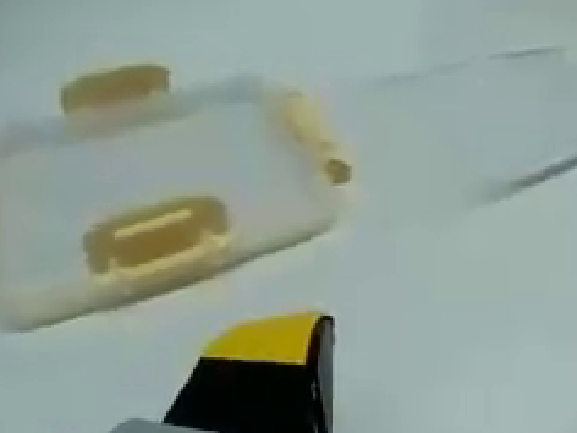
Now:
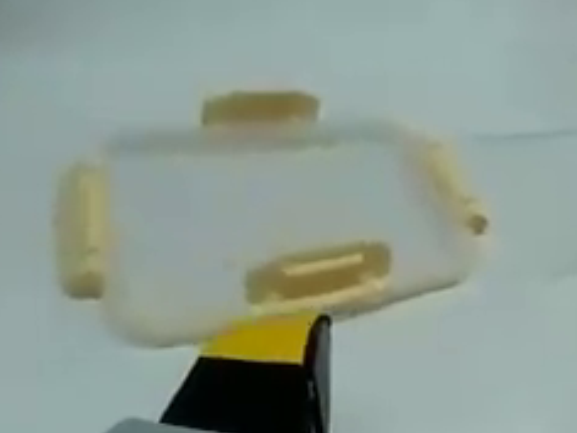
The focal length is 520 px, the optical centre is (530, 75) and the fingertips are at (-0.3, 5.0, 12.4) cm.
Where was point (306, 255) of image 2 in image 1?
[132, 217]
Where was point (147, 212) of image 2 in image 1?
[20, 204]
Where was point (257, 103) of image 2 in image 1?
[108, 83]
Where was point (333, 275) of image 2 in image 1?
[162, 235]
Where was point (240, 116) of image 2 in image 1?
[100, 98]
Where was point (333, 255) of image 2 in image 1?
[157, 214]
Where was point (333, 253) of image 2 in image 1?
[157, 211]
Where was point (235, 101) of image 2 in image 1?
[86, 84]
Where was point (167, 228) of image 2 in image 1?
[37, 216]
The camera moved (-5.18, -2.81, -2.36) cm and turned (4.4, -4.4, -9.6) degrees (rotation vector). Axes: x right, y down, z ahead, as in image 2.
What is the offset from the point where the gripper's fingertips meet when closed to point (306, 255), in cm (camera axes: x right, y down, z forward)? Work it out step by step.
Match in image 1: (132, 217)
Lens distortion: too large to triangulate
Depth by eye: about 16.7 cm
Right of the camera: about -8.1 cm
Down from the camera: about 6.5 cm
From the fingertips = (right, down, depth) - fingertips = (-8.1, 6.5, 16.7) - (-0.3, 5.0, 12.4) = (-7.8, 1.5, 4.3) cm
Between the fingers? no
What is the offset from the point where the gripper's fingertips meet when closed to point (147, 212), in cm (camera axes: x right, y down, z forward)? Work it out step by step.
Match in image 1: (20, 204)
Lens distortion: too large to triangulate
Depth by eye: about 17.4 cm
Right of the camera: about -16.6 cm
Down from the camera: about 5.9 cm
From the fingertips = (right, down, depth) - fingertips = (-16.6, 5.9, 17.4) - (-0.3, 5.0, 12.4) = (-16.3, 0.9, 5.0) cm
Between the fingers? no
